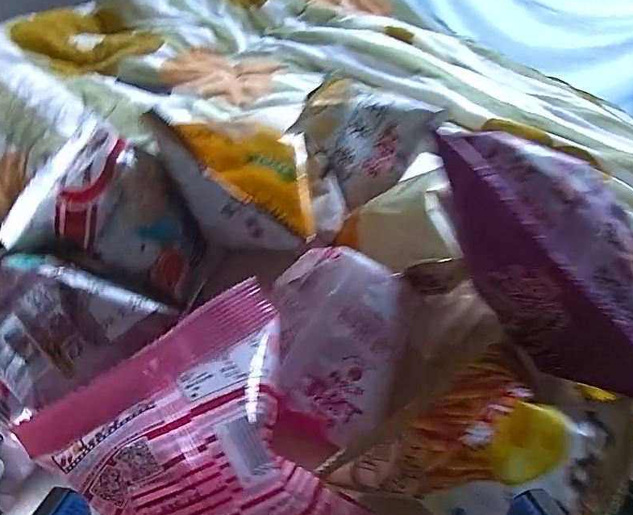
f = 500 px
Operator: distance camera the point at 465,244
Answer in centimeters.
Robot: 20.2 centimeters
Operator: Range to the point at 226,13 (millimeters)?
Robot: 1096 millimeters
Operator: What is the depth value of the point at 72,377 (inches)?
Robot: 8.0 inches
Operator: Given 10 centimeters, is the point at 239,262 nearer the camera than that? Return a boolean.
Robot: false
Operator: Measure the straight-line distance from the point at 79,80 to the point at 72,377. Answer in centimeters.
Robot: 82.3 centimeters
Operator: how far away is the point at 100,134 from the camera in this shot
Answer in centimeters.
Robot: 28.2 centimeters
